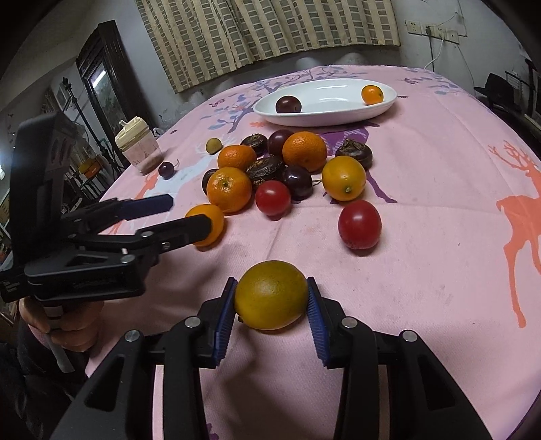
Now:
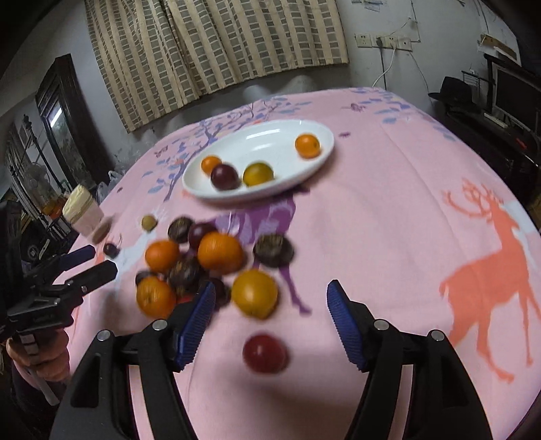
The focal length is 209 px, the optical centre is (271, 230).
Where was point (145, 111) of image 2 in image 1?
[195, 73]
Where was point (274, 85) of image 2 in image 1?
[327, 59]
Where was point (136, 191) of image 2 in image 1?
[193, 130]
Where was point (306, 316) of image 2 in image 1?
[392, 204]
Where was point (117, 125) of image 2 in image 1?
[164, 86]
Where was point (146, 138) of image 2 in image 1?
[194, 99]
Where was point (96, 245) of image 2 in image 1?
[146, 174]
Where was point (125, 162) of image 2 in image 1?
[170, 121]
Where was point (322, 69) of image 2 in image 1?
[374, 49]
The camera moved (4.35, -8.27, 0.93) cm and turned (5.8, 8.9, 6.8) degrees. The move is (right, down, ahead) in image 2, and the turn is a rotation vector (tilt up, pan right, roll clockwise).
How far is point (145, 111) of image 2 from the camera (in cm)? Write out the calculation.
Match in image 1: (195, 73)
Lens distortion: too large to triangulate
Depth ~ 95.0 cm
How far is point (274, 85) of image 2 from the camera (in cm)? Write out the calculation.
Match in image 1: (327, 59)
Lens distortion: too large to triangulate
Depth ~ 93.4 cm
